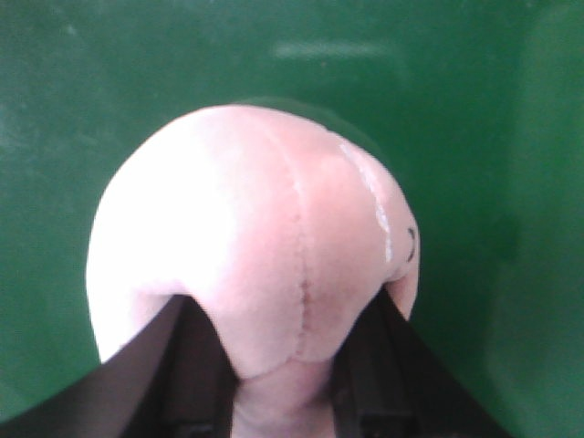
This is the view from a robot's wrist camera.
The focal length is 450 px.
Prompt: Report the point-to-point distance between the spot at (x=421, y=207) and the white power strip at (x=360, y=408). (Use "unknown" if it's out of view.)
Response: unknown

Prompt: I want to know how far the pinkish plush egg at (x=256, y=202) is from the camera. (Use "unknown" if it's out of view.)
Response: 82 mm

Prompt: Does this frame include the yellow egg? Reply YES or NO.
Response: NO

